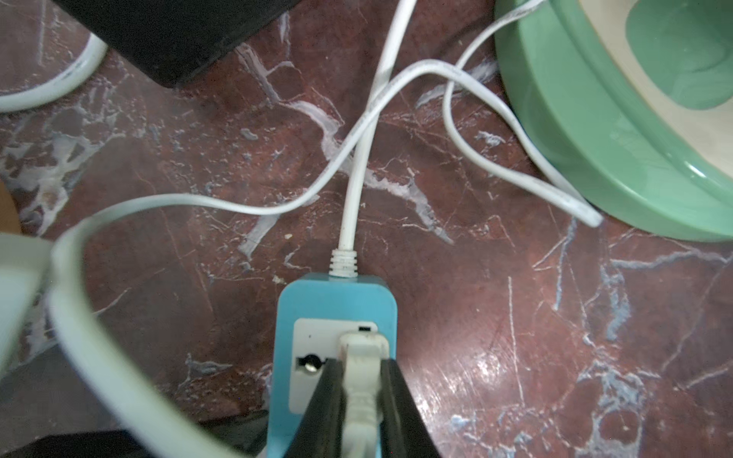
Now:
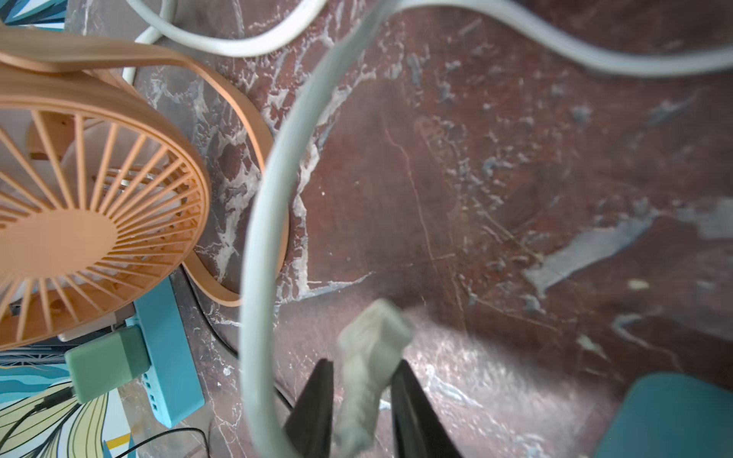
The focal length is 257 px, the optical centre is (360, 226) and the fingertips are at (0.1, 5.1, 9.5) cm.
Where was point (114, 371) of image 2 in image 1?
out of view
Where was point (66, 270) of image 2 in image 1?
out of view
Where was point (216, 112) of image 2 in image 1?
out of view
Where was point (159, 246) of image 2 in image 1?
out of view
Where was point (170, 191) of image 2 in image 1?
out of view
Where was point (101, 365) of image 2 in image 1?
out of view
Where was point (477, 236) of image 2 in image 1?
[207, 232]
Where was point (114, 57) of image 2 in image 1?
out of view
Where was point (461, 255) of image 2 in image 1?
[199, 249]
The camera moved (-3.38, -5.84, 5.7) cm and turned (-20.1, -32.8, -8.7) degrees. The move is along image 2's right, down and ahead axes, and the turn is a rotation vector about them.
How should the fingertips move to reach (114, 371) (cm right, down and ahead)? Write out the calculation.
Same point in image 1: out of view, so can't triangulate
Depth by eye ≈ 21.8 cm
Right of the camera ≈ -20.9 cm
Down from the camera ≈ 11.5 cm
Offset = (right, down, depth) - fingertips = (-20.9, 11.5, 21.8) - (0.1, 5.1, 9.5) = (-21.0, 6.4, 12.3) cm
If I closed now, would that point be between the fingertips? no
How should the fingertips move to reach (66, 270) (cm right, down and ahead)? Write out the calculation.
Same point in image 1: out of view, so can't triangulate
Depth by eye ≈ 12.3 cm
Right of the camera = (x - centre x) · depth / focal length = (66 - 360) · 12.3 / 257 = -14.1 cm
Down from the camera = (y - centre y) · depth / focal length = (270 - 226) · 12.3 / 257 = 2.1 cm
Offset = (right, down, depth) - fingertips = (-14.1, 2.1, 12.3) - (0.1, 5.1, 9.5) = (-14.2, -3.0, 2.8) cm
If I closed now, would that point be between the fingertips? no
